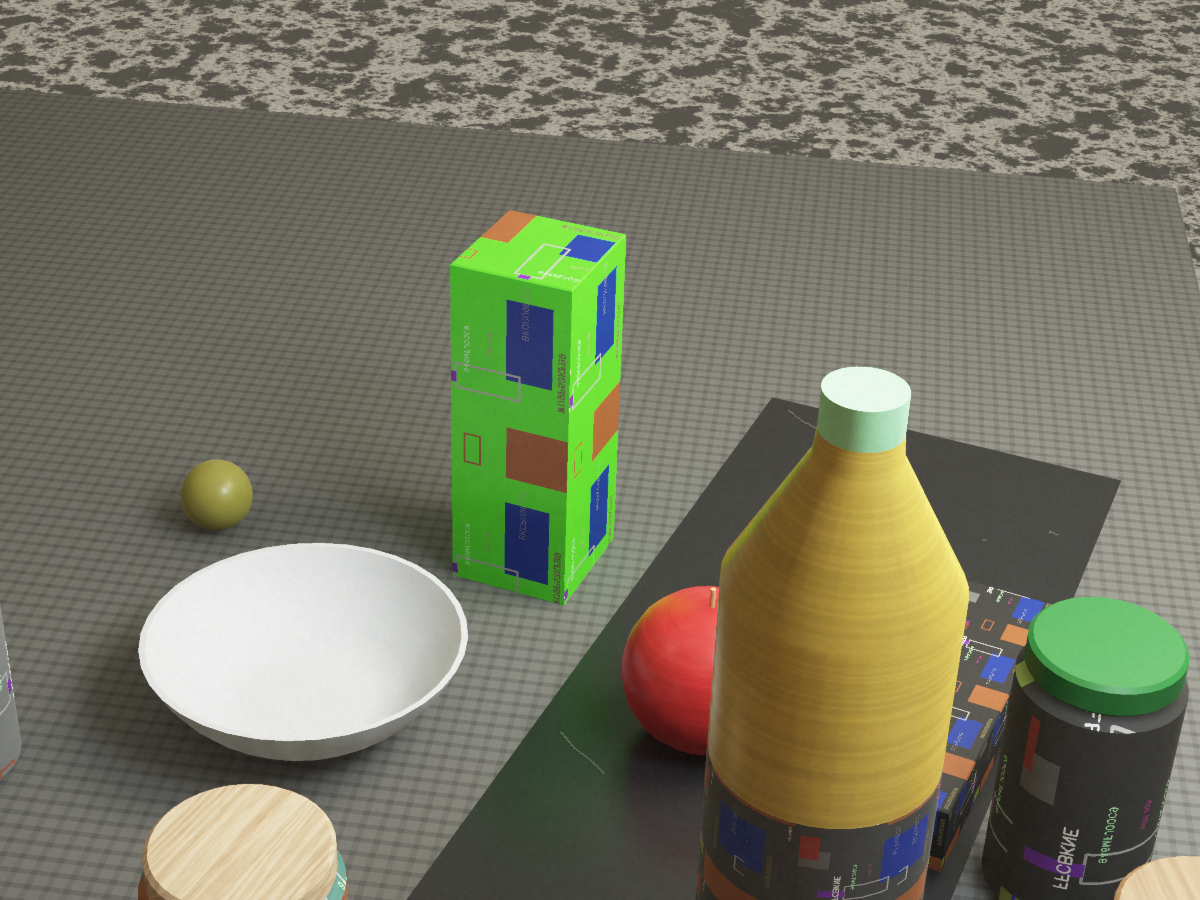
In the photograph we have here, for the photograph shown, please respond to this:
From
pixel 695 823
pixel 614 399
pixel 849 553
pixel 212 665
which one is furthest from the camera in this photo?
pixel 614 399

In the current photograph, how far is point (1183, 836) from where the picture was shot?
38.06 inches

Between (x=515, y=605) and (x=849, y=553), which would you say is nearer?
(x=849, y=553)

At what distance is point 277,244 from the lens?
1.46m

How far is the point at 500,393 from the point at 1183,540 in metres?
0.41

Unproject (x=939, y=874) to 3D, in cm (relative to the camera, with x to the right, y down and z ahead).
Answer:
(15.5, 19.3, 93.8)

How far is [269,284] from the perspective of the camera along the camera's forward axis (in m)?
1.41

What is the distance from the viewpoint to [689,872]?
0.94m

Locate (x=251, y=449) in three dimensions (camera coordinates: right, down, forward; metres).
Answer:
(-0.208, 0.000, 1.231)

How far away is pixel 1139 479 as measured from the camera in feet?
4.04

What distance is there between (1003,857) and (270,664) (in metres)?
0.38

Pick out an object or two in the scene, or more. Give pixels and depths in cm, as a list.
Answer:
- box (535, 403): 104.7 cm
- bowl (303, 649): 106.0 cm

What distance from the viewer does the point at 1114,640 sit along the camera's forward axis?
34.06 inches

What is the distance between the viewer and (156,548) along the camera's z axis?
1.14m

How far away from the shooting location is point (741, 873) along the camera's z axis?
763 millimetres

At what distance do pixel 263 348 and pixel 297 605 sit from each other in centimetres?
31.0

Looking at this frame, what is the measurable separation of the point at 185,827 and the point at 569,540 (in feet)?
1.12
